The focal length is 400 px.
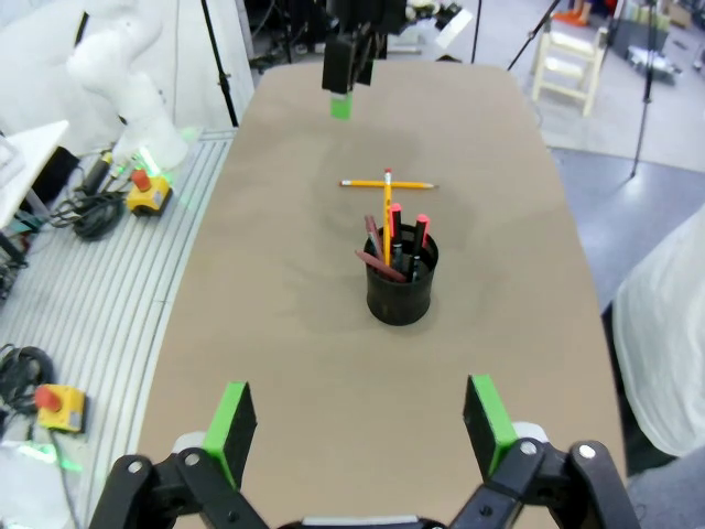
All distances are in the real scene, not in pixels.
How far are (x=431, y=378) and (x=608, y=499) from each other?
0.393 meters

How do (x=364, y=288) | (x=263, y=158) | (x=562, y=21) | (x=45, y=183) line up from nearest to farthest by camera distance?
(x=364, y=288), (x=263, y=158), (x=45, y=183), (x=562, y=21)

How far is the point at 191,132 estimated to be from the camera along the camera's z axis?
96.8cm

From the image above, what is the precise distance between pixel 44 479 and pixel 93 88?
0.736 meters

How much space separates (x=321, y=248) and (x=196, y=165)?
530 mm

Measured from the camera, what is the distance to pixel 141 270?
2.437 feet

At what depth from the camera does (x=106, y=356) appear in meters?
0.639

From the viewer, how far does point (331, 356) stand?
47.8 centimetres

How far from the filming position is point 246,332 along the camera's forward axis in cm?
50.3

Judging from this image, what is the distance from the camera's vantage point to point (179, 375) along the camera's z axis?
474mm

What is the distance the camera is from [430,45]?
2.760m

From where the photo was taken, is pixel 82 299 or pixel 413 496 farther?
pixel 82 299

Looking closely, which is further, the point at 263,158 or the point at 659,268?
the point at 263,158

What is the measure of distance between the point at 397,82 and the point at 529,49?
9.274 ft

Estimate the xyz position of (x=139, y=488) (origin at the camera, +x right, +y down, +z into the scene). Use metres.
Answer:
(-0.053, 0.053, 0.080)

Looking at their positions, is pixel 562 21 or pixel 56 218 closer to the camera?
pixel 56 218

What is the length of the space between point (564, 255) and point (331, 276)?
0.345m

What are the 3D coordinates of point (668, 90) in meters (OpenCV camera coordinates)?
(2.918, -1.708, 2.563)

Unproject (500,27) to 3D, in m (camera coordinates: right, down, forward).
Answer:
(1.373, -2.307, 3.033)

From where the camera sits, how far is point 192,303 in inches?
20.95

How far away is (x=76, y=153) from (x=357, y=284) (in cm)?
229.4

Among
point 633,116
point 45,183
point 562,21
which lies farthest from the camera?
point 562,21

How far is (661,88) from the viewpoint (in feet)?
8.447
